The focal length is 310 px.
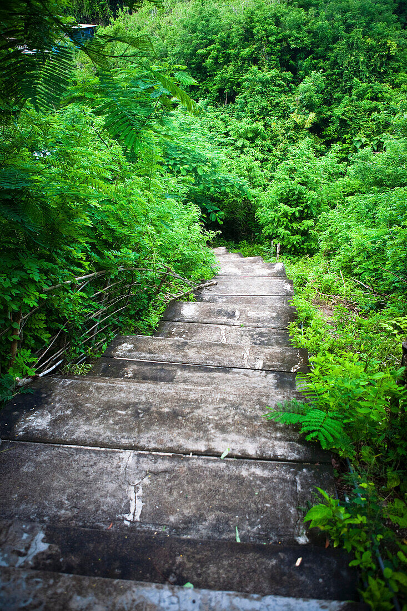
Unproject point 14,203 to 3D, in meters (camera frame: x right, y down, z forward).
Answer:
(-0.86, -0.47, 1.42)

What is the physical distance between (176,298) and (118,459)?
352 cm

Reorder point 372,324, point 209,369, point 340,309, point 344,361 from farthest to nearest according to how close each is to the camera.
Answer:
point 340,309 > point 372,324 > point 209,369 > point 344,361

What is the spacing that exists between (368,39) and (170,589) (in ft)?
65.4

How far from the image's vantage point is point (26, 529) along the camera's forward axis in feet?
4.11

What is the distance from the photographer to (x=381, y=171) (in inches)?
278

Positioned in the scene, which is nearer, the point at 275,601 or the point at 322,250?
the point at 275,601

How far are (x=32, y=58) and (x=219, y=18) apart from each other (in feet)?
64.5

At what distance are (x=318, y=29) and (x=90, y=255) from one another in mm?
18291

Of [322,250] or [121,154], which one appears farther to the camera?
[322,250]

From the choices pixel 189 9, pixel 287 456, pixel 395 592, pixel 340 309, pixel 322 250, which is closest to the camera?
pixel 395 592

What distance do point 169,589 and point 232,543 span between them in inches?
10.9

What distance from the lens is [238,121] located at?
45.8 ft

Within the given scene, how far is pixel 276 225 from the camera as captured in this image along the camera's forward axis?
27.7ft

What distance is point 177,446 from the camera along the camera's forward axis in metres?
1.63

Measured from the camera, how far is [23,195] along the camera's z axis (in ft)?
4.68

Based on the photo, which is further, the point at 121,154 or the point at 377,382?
the point at 121,154

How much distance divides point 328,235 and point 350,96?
39.0ft

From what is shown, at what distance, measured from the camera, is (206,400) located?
1944 mm

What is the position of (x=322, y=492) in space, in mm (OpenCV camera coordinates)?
(486, 767, 1271)

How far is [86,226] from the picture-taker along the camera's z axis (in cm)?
267

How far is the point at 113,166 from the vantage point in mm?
3129

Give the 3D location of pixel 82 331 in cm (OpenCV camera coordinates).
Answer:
(-108, 23, 277)
